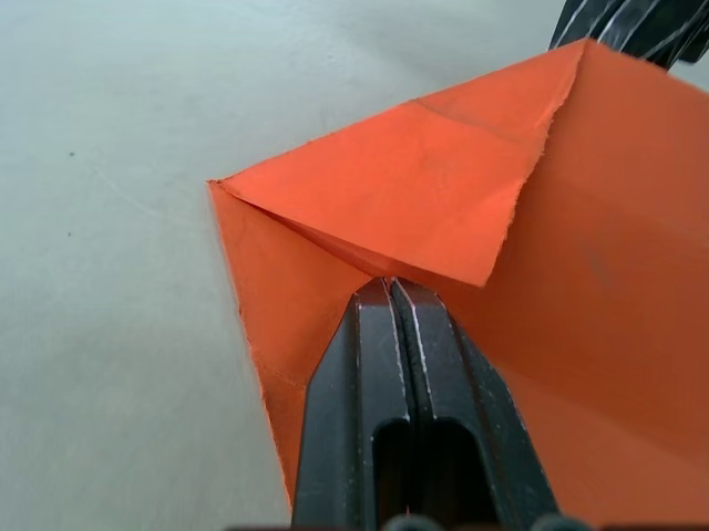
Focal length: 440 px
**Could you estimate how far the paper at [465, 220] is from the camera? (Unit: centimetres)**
10 centimeters

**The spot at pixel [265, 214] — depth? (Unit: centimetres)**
11 centimeters

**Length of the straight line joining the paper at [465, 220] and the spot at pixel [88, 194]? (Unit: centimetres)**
10 centimeters

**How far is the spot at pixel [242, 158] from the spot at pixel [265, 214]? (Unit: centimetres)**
3 centimeters

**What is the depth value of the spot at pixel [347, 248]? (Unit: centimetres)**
10 centimeters

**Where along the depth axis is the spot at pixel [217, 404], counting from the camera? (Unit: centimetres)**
9 centimeters

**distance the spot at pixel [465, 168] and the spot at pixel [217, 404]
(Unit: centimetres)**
8 centimeters

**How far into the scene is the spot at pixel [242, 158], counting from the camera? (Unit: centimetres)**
13 centimeters

